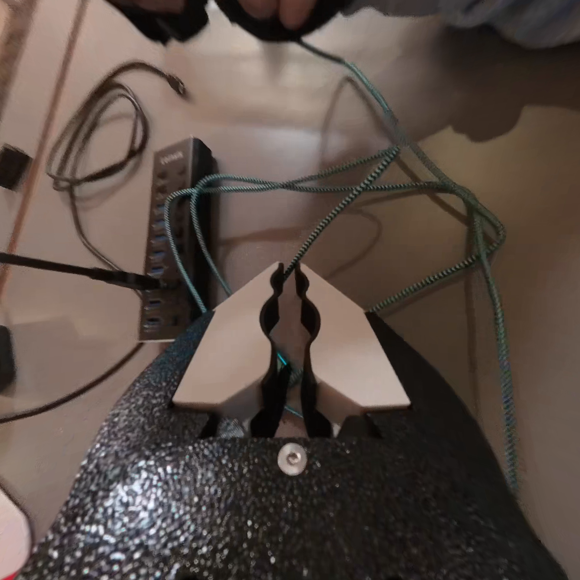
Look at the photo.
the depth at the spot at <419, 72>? 6.5 inches
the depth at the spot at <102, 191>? 10.9 inches
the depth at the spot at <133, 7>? 3.6 inches
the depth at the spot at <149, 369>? 2.9 inches
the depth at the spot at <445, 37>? 6.4 inches
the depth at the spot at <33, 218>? 12.7 inches
